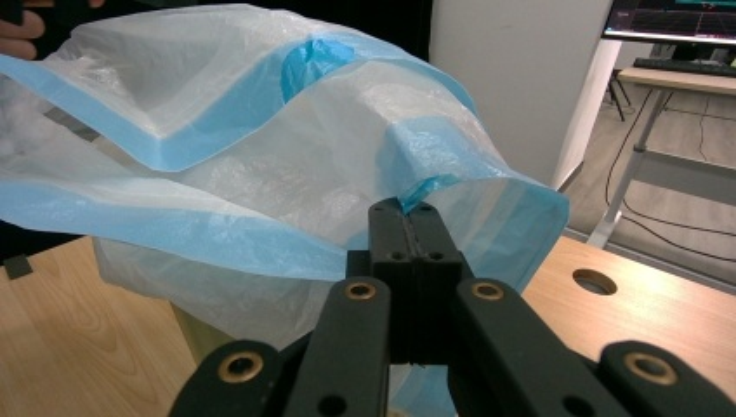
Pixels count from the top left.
Comparing how far the spot at pixel x=389, y=138 and the spot at pixel x=575, y=98 are from the camera, the nearer is the spot at pixel x=389, y=138.
Depth-wise, the spot at pixel x=611, y=172 exceeds the spot at pixel x=474, y=37 by 0.62 metres.
Comparing how far the spot at pixel x=629, y=33 and the spot at pixel x=273, y=181 are from the camera, the nearer is the spot at pixel x=273, y=181.
Measured from the camera, the spot at pixel x=322, y=18 is 1.52 metres away.
